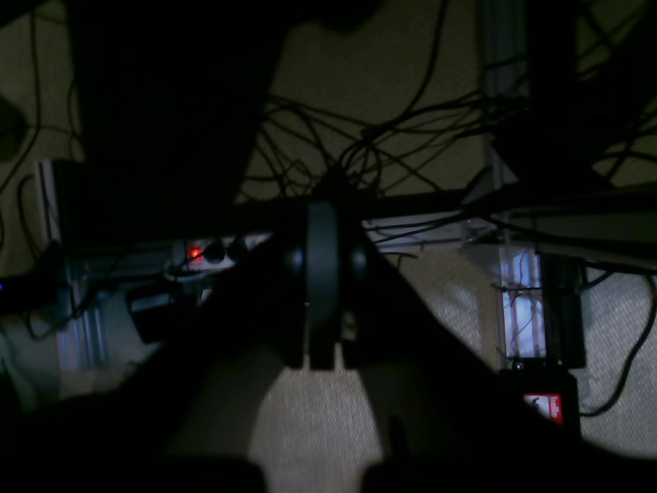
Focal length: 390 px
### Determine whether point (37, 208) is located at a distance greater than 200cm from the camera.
nope

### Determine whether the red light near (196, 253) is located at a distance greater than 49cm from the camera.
yep

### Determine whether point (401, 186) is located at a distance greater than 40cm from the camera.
yep

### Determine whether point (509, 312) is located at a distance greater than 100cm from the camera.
nope

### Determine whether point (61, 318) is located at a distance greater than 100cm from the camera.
nope

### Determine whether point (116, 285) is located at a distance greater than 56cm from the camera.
yep

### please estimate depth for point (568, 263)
Estimated at 59.0cm.

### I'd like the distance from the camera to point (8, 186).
I'd say 81.9cm.

